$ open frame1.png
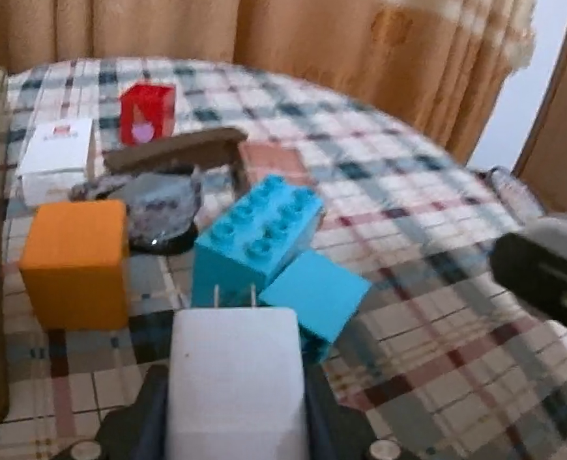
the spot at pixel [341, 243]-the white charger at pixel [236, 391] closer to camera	white charger at pixel [236, 391]
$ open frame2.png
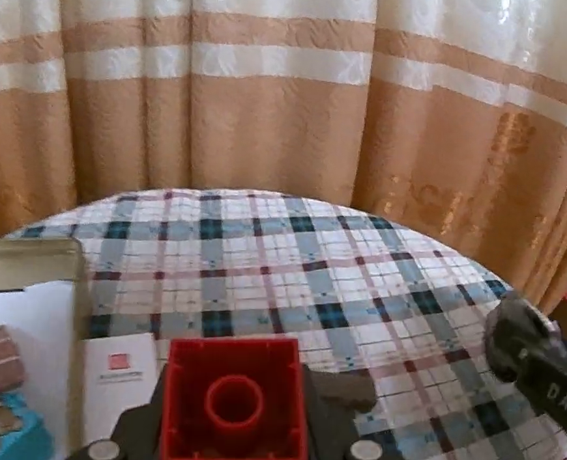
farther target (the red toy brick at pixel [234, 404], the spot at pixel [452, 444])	spot at pixel [452, 444]
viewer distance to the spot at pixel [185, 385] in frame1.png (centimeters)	10.0
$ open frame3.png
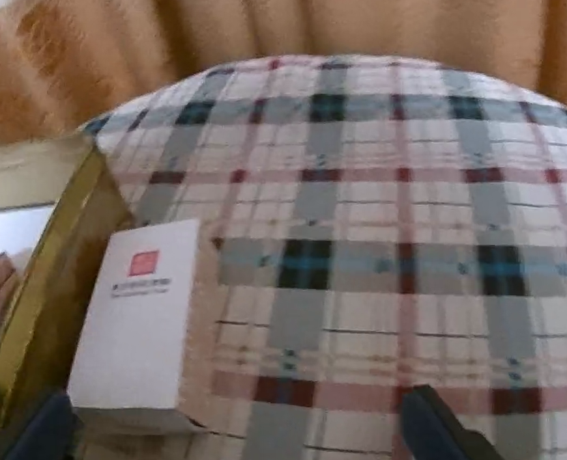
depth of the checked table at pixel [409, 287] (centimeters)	14.8
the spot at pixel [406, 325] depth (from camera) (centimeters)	13.8
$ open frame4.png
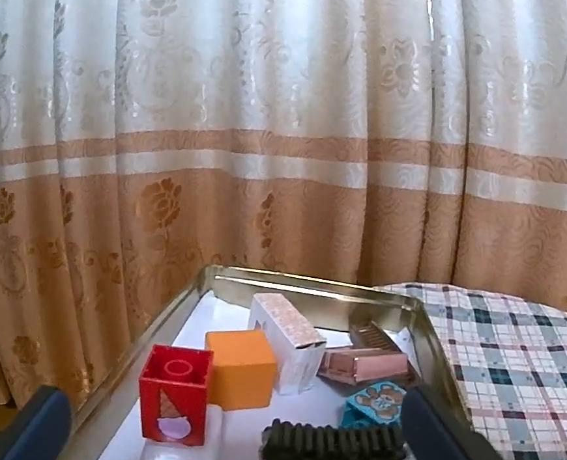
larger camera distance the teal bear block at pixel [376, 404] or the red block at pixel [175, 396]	teal bear block
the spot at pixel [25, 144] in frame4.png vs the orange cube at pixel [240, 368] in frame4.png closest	orange cube at pixel [240, 368] in frame4.png
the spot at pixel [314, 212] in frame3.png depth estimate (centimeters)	18.0
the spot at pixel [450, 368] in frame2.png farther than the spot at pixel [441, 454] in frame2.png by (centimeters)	5.6
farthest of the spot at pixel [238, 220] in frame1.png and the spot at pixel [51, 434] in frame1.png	spot at pixel [238, 220] in frame1.png
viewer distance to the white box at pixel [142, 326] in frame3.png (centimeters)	12.2
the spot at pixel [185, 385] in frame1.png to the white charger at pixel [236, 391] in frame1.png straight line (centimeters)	1.4
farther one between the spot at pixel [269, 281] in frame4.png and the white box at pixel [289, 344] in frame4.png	spot at pixel [269, 281] in frame4.png
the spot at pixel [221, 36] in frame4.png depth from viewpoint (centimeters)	57.0
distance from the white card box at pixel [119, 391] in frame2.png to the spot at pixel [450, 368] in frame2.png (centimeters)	21.3
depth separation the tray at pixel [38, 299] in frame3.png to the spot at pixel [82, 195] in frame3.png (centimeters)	3.3
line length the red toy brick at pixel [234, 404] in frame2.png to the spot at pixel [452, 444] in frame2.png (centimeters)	18.0
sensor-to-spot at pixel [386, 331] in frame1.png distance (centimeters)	17.8
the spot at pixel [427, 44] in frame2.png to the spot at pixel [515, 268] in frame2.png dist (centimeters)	43.5
